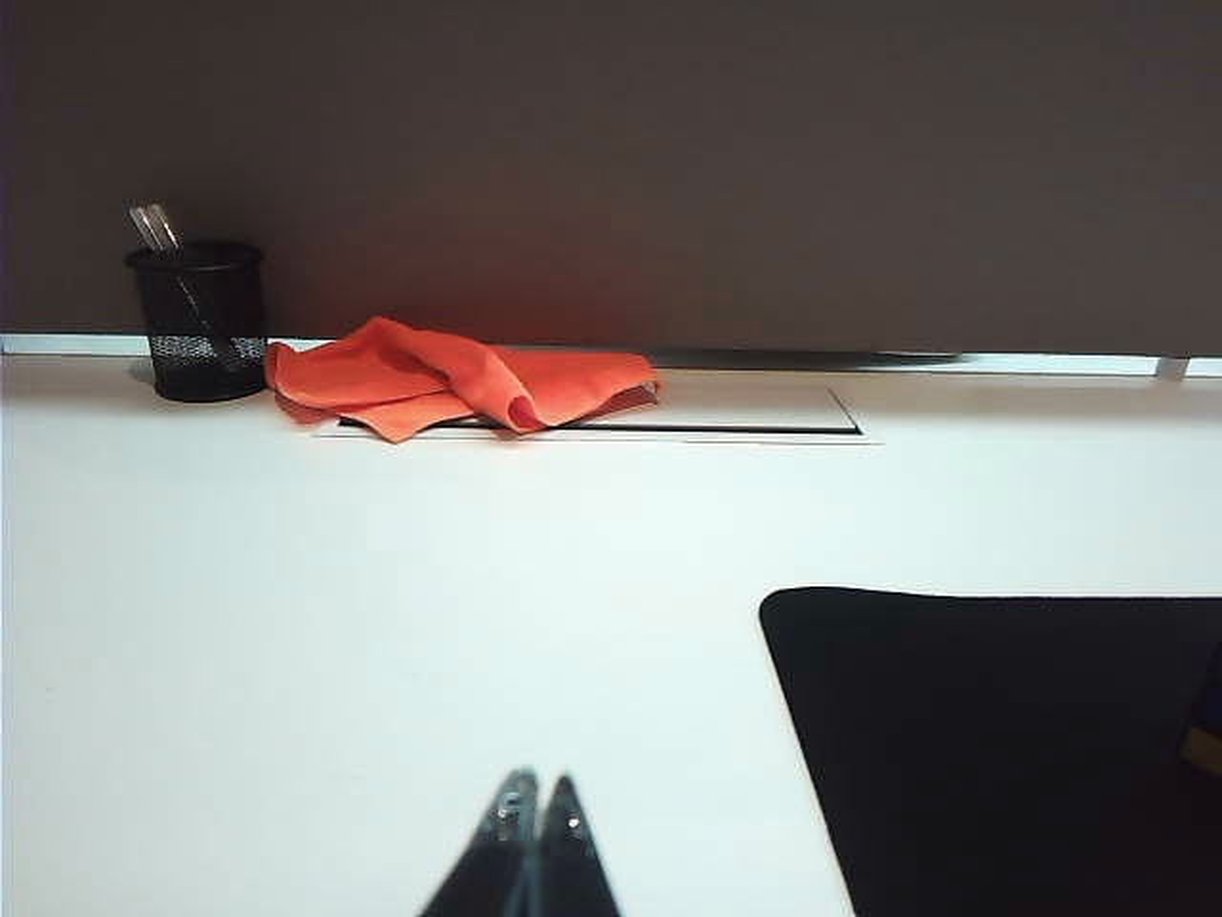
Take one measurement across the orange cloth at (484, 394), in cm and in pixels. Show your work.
Physical span ≈ 26.4 cm
Edge pixels: (266, 362), (614, 413)
Apparent span = √((614 − 266)² + (413 − 362)²) = 352 px
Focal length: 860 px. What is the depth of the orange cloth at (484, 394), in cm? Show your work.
Distance = focal length × physical span ÷ apparent span = 860 × 26.4 ÷ 352 = 64.5 cm
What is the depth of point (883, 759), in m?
0.332
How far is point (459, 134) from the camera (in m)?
0.641
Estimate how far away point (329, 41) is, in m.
0.608
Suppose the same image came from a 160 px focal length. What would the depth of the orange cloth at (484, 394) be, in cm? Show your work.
Distance = focal length × physical span ÷ apparent span = 160 × 26.4 ÷ 352 = 12.0 cm
